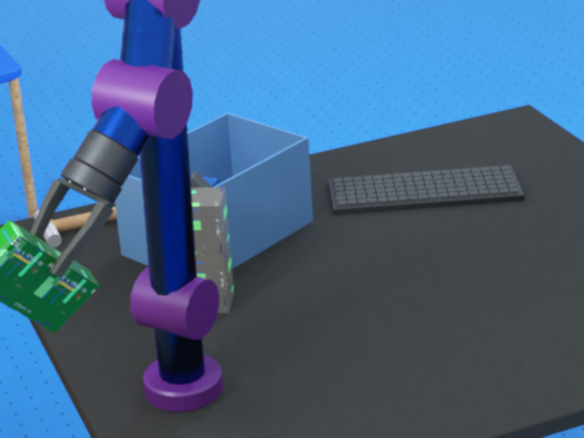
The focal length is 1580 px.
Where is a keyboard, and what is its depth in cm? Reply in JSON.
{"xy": [424, 190], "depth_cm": 297.0}
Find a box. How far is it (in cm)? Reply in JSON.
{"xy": [37, 281], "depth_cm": 203.9}
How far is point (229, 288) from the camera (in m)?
2.649
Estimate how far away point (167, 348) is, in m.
2.368
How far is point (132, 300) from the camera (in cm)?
235.0
